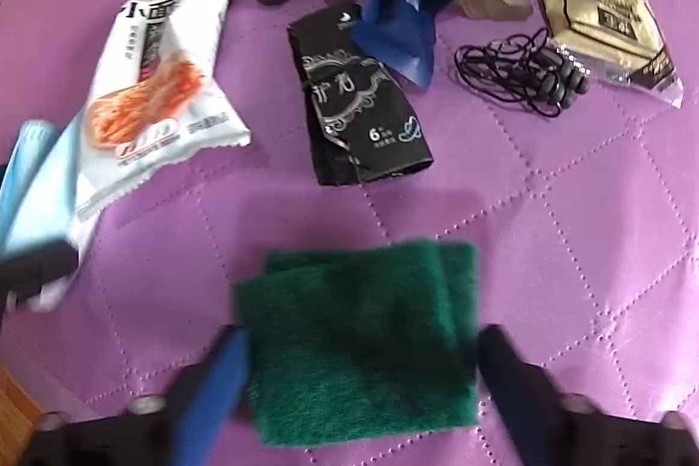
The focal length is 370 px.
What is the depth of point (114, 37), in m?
0.116
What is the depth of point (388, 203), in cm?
13.0
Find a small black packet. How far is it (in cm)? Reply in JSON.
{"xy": [364, 128], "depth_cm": 11.4}
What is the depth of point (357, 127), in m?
0.114
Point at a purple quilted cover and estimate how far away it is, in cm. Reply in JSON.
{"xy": [661, 252], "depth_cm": 11.7}
